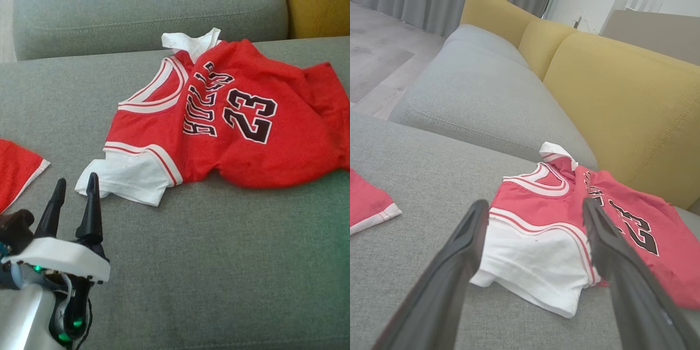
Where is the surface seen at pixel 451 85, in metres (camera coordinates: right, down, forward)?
(-0.194, -0.236, 0.643)

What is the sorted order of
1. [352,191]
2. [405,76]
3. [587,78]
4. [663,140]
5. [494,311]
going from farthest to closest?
[405,76], [587,78], [663,140], [352,191], [494,311]

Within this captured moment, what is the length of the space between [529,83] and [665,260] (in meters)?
0.916

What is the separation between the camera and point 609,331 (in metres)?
0.206

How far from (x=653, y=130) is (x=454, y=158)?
1.724 ft

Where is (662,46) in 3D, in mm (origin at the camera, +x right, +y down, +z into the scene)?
(653, -611, 1104)

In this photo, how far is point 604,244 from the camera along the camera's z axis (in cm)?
7.7

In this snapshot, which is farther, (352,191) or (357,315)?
(352,191)

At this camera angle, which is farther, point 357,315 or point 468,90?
point 468,90

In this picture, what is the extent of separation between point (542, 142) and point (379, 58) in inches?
63.73

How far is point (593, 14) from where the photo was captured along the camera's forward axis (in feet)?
6.110

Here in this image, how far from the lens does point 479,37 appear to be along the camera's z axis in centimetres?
171.5

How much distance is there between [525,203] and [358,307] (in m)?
0.189

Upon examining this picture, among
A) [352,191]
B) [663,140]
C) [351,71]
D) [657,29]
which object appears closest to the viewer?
[352,191]

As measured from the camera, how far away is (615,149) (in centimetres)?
72.4

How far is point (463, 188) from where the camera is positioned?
291 mm

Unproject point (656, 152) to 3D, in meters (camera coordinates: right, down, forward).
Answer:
(0.350, -0.060, 0.616)

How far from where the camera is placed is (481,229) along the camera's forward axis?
0.300ft

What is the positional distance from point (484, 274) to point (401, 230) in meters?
0.086

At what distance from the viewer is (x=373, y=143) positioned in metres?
0.304

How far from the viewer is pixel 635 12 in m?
1.360

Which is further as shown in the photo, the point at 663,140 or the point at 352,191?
the point at 663,140

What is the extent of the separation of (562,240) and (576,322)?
73mm
